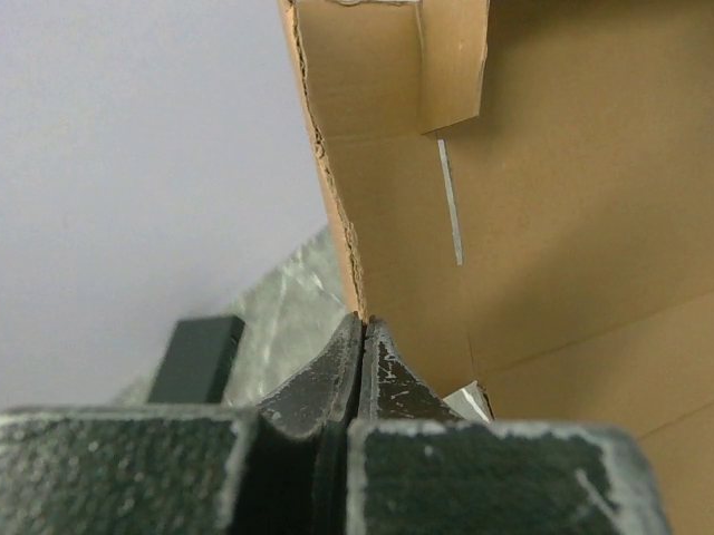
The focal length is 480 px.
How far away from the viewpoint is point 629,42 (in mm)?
239

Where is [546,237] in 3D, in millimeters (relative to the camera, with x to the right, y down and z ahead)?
(95, -15, 235)

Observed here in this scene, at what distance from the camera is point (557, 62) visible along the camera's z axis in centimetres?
23.0

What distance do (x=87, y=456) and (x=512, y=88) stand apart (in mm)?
232

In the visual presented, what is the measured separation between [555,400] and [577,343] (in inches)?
1.29

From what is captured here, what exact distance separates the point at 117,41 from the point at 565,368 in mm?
467

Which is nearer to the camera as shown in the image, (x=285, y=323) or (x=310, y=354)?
(x=310, y=354)

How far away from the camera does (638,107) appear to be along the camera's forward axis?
0.243m

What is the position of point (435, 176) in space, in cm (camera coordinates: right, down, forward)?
(3.5, -4.0, 21.3)

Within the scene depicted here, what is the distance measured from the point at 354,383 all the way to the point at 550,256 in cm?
17.6

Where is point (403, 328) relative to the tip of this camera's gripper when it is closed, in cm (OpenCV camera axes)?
(1.7, 0.8, 6.1)

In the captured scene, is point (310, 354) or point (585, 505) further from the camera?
point (310, 354)

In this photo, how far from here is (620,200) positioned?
0.246 meters

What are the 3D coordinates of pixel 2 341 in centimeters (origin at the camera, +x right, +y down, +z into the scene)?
(-40.5, 8.5, 57.3)

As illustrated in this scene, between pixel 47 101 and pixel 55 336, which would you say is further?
pixel 55 336

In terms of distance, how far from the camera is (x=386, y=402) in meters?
0.082

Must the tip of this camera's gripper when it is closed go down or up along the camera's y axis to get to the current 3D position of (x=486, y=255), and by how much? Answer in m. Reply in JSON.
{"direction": "up", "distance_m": 0.024}

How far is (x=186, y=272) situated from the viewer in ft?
2.035

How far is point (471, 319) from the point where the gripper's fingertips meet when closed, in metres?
0.093

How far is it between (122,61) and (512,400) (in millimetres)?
456

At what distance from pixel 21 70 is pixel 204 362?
34.0 cm

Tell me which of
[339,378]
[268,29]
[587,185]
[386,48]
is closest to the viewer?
[339,378]

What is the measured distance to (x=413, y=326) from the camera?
0.698ft

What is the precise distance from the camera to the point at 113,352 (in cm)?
64.2

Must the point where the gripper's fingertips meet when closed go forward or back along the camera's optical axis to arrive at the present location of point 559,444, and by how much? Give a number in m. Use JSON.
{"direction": "back", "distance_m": 0.117}

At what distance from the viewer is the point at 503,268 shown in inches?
9.04

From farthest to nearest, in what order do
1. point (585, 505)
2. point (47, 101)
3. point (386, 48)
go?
point (47, 101) > point (386, 48) > point (585, 505)
